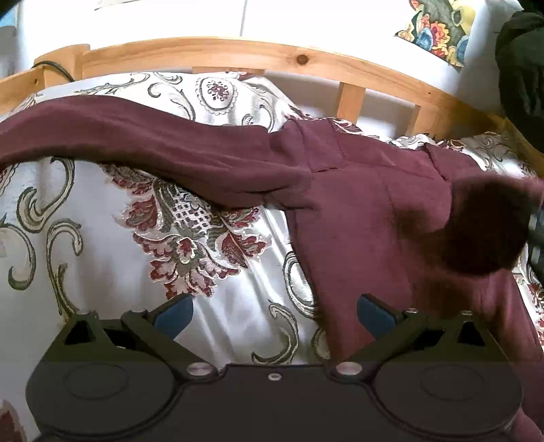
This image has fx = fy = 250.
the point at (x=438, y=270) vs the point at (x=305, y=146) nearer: The point at (x=438, y=270)
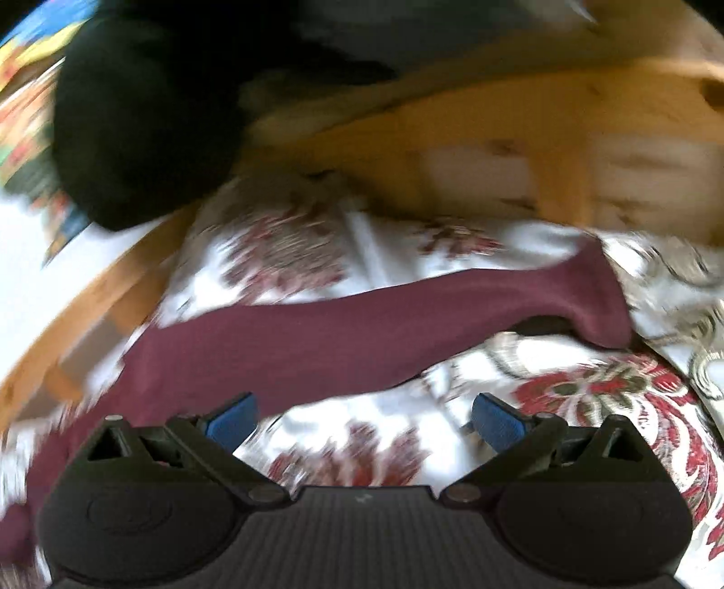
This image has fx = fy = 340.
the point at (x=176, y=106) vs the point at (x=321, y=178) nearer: The point at (x=176, y=106)
